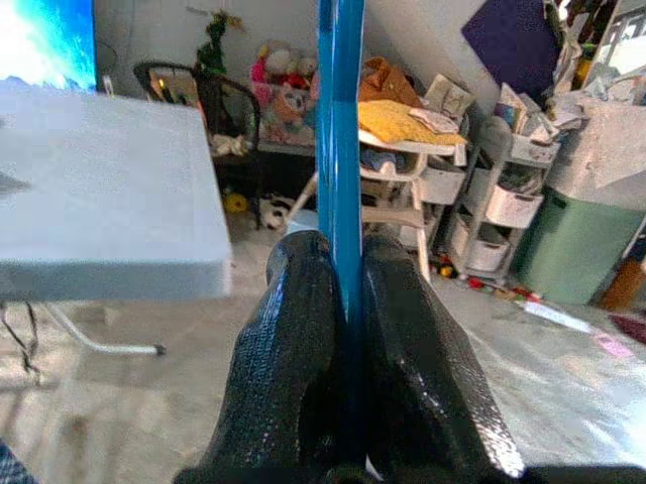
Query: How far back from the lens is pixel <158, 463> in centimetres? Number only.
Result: 89.7
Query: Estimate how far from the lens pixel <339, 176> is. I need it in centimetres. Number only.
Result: 8.5
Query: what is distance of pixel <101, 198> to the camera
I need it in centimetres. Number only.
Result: 48.1
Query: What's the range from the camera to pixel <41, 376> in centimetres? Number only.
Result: 102.4
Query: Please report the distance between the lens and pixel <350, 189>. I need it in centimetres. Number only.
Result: 8.5
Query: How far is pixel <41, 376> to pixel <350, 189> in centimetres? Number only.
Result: 123.5
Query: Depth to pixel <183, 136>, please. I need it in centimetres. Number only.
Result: 79.4
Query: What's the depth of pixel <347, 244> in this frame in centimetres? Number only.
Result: 8.0
